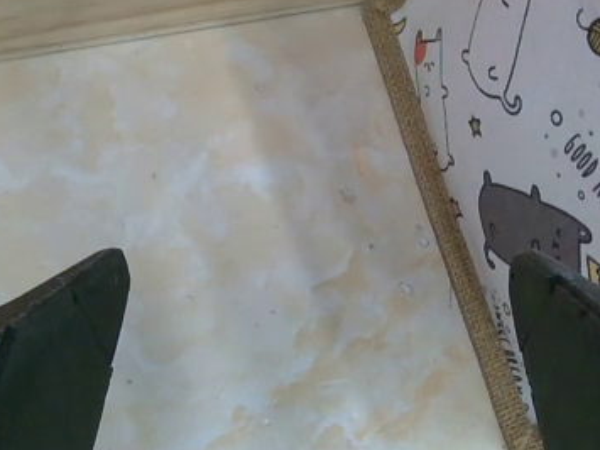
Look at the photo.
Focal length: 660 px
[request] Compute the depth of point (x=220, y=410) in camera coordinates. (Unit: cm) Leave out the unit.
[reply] 24.8
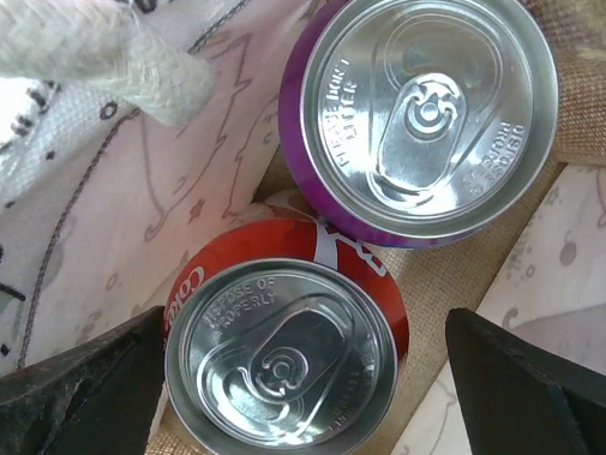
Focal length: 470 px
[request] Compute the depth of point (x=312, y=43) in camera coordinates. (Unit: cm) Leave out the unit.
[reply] 9.6
